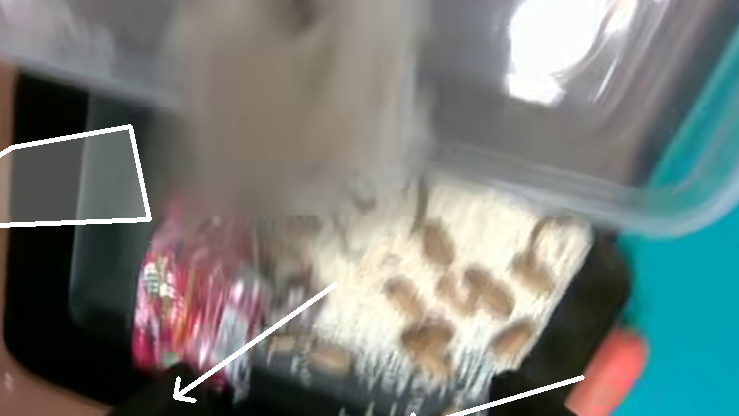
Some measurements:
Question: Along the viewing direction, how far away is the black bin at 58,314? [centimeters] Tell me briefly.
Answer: Depth: 31.9 centimetres.

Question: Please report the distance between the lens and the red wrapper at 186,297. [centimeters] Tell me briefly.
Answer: Roughly 28.7 centimetres from the viewpoint.

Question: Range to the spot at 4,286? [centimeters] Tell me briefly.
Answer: Close to 30.3 centimetres.

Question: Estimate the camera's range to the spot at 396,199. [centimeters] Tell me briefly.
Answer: It's about 25.6 centimetres away.

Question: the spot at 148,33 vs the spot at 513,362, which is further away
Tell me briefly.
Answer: Probably the spot at 513,362.

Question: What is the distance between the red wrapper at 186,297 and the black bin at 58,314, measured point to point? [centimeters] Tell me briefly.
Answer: It's about 9.4 centimetres.

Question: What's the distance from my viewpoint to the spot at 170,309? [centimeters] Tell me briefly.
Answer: Depth: 29.0 centimetres.

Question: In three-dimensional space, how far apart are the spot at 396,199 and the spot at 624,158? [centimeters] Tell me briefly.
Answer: Roughly 9.9 centimetres.

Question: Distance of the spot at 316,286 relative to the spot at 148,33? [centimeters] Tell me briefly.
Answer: roughly 14.4 centimetres

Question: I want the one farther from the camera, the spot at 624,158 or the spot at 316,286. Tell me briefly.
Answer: The farther one is the spot at 316,286.

